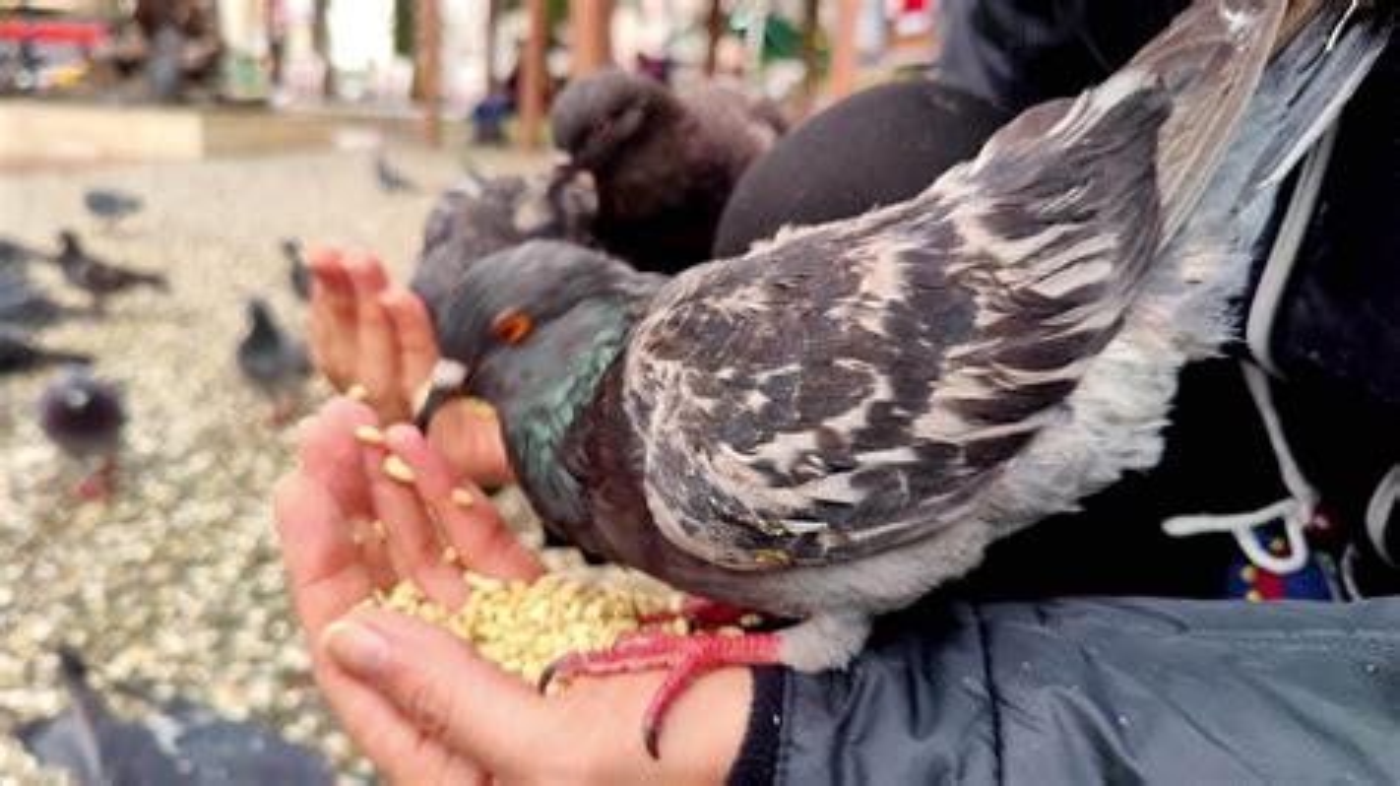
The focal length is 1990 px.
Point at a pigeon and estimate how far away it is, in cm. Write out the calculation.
Pixel: (660, 161)
Edges: (553, 134), (739, 175)
Size in pixels = sqrt((739 - 553)^2 + (175 - 134)^2) = 190 px
True size ≈ 7.0 cm
Distance = focal length * true size / size in pixels = 1990 * 7.0 / 190 = 73.3 cm
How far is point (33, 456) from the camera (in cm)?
66.7
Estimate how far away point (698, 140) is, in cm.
73.7
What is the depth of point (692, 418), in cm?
38.2
